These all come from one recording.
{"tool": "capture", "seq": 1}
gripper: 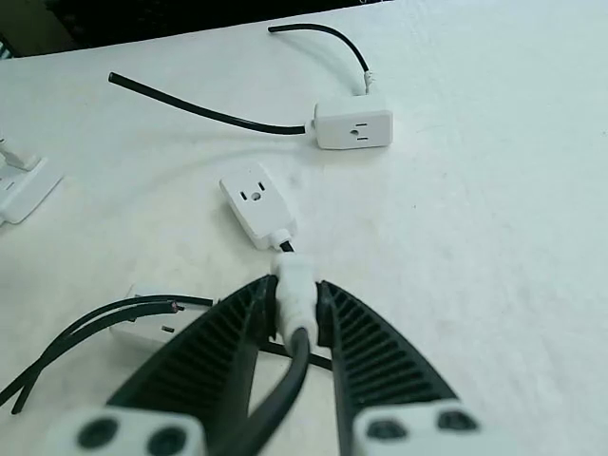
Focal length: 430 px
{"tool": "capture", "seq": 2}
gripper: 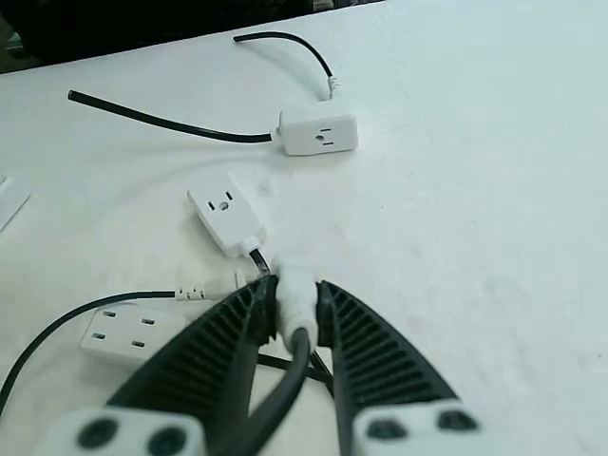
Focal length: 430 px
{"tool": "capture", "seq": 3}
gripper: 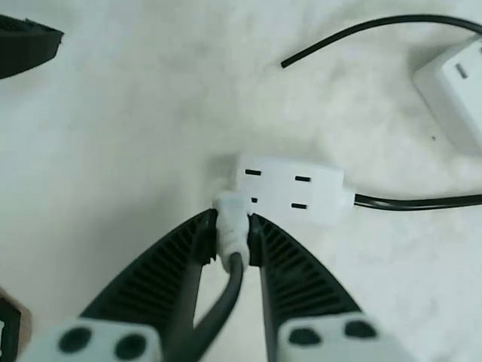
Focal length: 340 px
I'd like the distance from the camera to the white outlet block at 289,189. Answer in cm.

Close to 16.0 centimeters.

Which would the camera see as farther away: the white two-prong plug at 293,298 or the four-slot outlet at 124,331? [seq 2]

The four-slot outlet lies farther out.

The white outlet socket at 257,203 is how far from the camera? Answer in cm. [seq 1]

Close to 25.1 centimeters.

